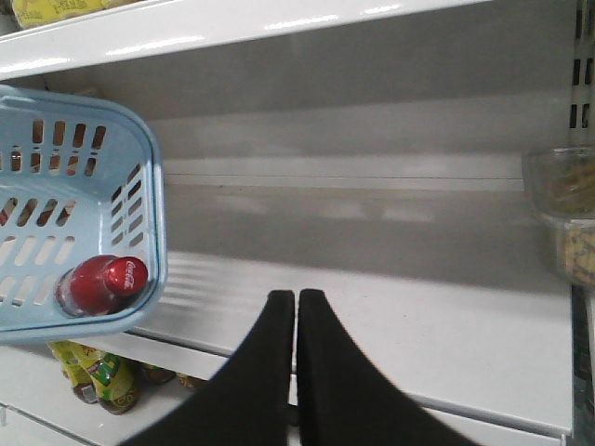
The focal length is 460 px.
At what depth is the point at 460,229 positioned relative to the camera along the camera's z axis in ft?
1.735

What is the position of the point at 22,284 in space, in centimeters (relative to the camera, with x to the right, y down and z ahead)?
(-29.8, 8.4, 50.0)

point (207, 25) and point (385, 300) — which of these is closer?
point (207, 25)

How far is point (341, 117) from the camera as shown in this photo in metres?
0.637

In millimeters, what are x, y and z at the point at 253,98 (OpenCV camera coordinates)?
(-66, -166, 691)

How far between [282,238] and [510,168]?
29.7 centimetres

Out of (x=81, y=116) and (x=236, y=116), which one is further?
(x=236, y=116)

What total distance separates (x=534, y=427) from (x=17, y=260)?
0.518m

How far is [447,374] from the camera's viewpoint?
0.351 meters

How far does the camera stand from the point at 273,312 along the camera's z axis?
100 mm

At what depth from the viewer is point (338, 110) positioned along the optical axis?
634mm

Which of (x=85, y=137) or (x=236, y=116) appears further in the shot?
(x=236, y=116)

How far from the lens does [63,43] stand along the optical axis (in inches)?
12.89

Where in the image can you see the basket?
(56, 214)

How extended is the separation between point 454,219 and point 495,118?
12.9cm

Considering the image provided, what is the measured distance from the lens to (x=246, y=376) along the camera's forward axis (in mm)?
76

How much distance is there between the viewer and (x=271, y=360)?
8.1 cm

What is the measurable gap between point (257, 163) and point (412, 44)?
1.028 feet
